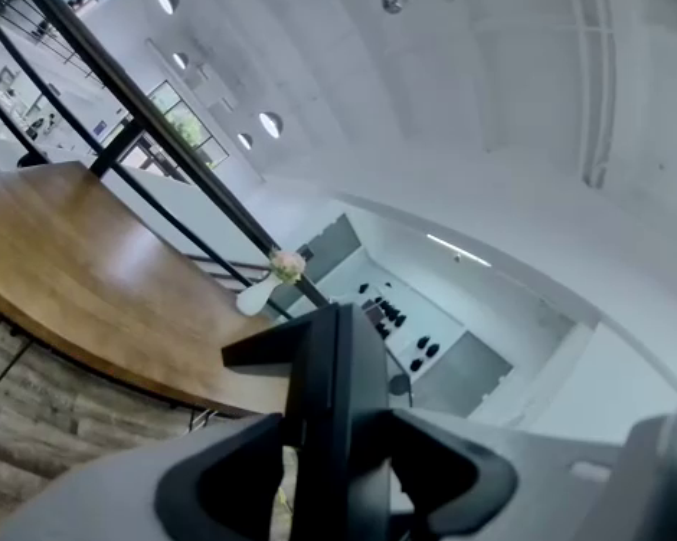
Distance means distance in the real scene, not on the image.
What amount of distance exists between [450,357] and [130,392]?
13.357 ft

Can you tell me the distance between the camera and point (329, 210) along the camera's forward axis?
14.228 ft

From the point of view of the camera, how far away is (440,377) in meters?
3.195

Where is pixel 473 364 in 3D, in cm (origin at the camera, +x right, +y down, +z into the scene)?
(226.5, 148.6, 308.8)

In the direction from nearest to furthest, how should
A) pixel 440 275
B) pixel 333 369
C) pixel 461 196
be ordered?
pixel 333 369, pixel 461 196, pixel 440 275

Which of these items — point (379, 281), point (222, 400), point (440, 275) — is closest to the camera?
point (222, 400)

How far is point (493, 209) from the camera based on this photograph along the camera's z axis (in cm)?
187.9

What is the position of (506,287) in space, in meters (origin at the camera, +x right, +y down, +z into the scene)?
(3.008, 0.198, 3.407)

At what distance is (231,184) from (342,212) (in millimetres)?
3646

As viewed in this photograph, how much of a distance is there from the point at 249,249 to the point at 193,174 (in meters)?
2.148

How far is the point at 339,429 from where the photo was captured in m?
0.077

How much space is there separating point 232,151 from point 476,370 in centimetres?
791.2

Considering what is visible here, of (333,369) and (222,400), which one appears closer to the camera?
(333,369)

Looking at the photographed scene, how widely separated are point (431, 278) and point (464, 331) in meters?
1.229

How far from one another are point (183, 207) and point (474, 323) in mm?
4506

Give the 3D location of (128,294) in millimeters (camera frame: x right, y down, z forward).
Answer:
(-473, 35, 372)

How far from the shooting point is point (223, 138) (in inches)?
215.69

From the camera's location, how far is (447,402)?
9.533 feet

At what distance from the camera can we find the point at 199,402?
34.2 cm

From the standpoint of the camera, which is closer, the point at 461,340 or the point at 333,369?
the point at 333,369

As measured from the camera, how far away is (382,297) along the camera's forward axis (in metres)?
4.631

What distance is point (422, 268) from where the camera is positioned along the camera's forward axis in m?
4.406

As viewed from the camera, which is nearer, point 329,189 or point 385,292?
point 329,189
